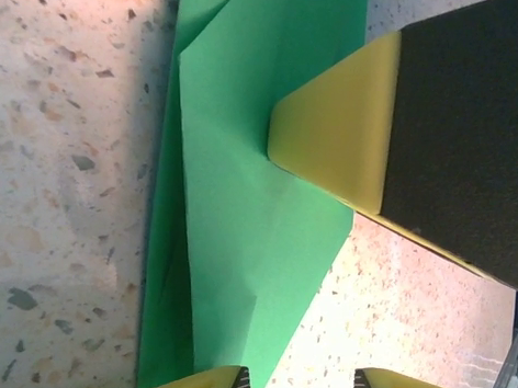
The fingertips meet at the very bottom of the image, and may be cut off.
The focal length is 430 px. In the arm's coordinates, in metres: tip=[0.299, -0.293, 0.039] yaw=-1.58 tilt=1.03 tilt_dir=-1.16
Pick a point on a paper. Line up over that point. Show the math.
Paper: pixel (243, 232)
Where the gripper would land: (208, 357)
Gap right in the picture ≈ 0.012 m
Gap up in the picture ≈ 0.031 m
Picture right, in the arm's axes = (cos(yaw), sin(yaw)) = (cos(-1.58), sin(-1.58)) = (-0.009, -1.000)
Picture up, in the arm's axes = (-sin(yaw), cos(yaw)) = (1.000, -0.009)
Move = gap right × picture right + gap up × picture up = 0.012 × (-0.009, -1.000) + 0.031 × (1.000, -0.009) = (0.031, -0.012) m
New position = tip + move = (0.299, -0.293) + (0.031, -0.012) = (0.330, -0.305) m
Distance to move = √(0.031² + (-0.012)²) = 0.033 m
Already lined up (within 0.02 m)? 0.033 ≥ 0.02, so no
